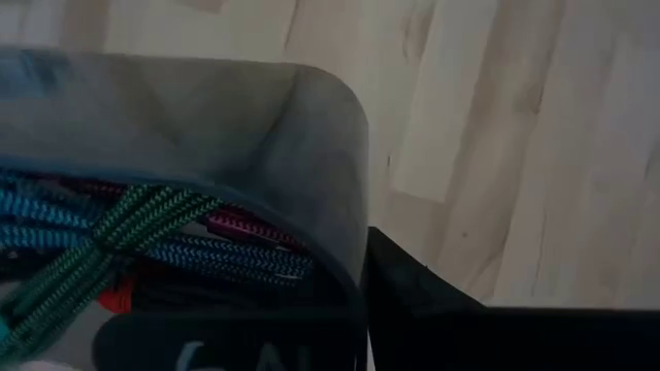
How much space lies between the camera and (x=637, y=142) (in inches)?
9.59

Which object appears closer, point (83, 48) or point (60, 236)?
point (60, 236)

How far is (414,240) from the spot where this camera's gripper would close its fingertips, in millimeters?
133

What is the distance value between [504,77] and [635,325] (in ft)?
0.779

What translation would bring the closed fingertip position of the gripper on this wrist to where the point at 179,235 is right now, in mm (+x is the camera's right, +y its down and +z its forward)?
(-70, -1, 21)

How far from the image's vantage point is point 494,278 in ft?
0.783

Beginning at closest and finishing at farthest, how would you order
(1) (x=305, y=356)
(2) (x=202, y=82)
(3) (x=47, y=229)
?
1. (1) (x=305, y=356)
2. (3) (x=47, y=229)
3. (2) (x=202, y=82)

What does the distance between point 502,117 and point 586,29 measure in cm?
9.0

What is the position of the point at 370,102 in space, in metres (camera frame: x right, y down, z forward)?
(0.026, -0.059, 0.227)

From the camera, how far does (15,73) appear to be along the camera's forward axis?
0.199 meters

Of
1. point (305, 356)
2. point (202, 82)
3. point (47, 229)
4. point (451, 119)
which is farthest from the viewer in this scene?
point (451, 119)

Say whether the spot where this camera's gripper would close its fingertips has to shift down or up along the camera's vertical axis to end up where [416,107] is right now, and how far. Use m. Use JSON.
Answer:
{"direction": "up", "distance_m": 0.075}

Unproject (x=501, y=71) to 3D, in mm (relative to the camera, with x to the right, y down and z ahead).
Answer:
(120, -83, 234)

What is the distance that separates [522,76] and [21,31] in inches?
13.11

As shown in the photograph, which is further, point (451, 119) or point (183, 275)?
point (451, 119)

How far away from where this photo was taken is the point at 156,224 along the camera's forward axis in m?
0.128

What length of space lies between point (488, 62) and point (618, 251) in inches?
6.72

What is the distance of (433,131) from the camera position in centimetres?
23.2

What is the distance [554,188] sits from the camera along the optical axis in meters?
0.240

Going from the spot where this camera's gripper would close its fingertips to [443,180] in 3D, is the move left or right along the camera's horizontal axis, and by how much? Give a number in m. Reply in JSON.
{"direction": "right", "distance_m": 0.068}

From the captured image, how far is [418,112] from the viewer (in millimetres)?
230

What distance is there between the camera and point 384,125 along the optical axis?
0.229 metres

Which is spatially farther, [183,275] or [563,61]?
[563,61]

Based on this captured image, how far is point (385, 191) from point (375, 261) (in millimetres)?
152

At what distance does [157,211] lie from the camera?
127 mm

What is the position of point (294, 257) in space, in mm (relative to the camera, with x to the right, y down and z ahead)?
(-15, 28, 135)

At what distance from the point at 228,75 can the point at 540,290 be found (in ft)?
0.869
